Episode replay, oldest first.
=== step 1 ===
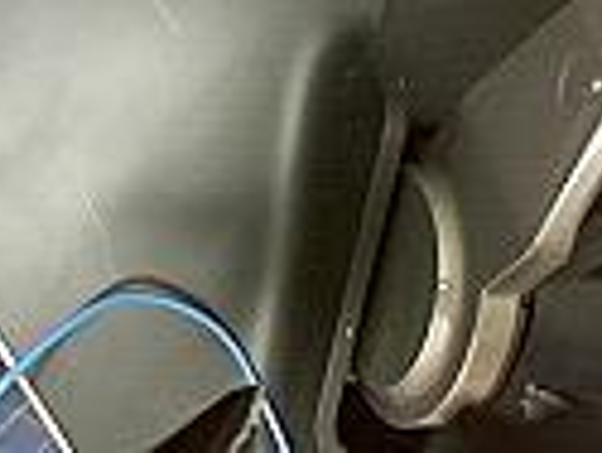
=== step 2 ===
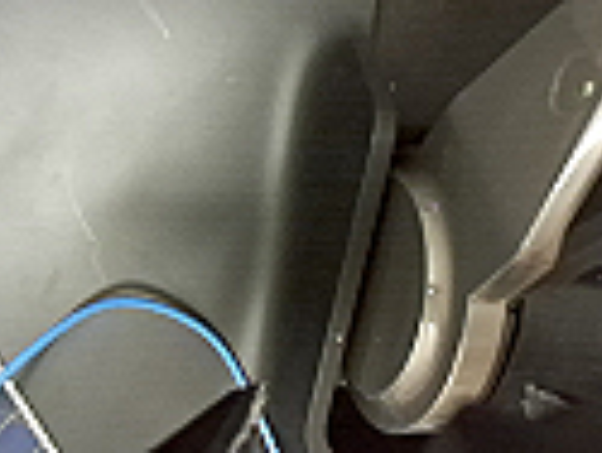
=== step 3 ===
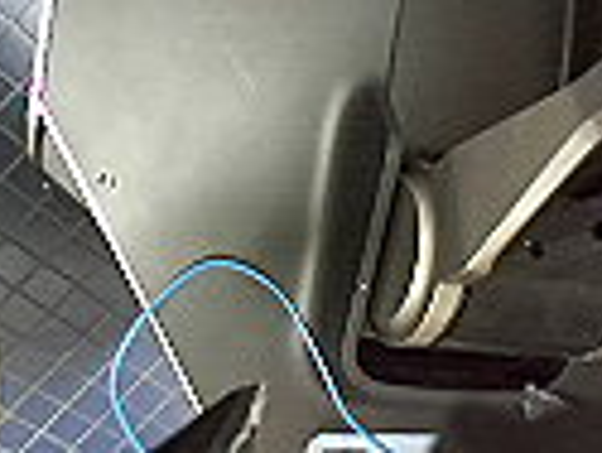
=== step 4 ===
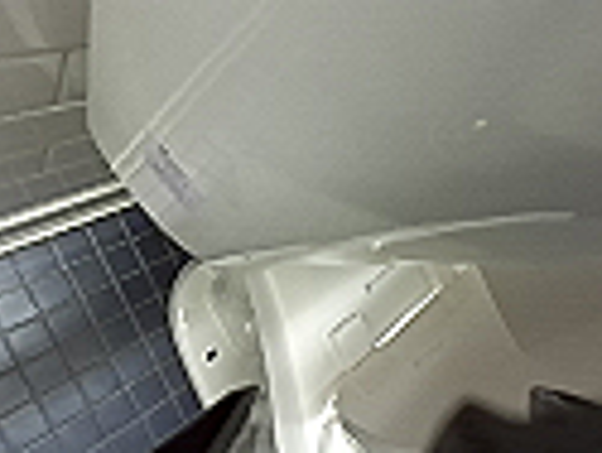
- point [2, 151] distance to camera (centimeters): 39.9
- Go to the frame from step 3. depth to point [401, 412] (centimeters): 34.2
